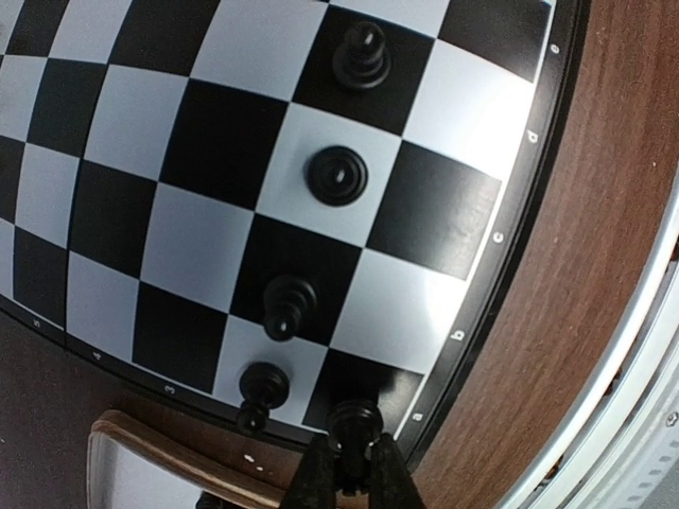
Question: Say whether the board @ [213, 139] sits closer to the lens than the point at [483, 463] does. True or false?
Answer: True

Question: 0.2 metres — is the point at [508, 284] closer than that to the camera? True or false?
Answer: True

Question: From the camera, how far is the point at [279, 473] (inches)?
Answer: Approximately 5.3 inches

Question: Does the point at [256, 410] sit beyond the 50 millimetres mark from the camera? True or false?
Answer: True

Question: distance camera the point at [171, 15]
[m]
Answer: Approximately 0.081 metres

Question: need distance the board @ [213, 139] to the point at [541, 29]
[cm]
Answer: Approximately 10.4 centimetres

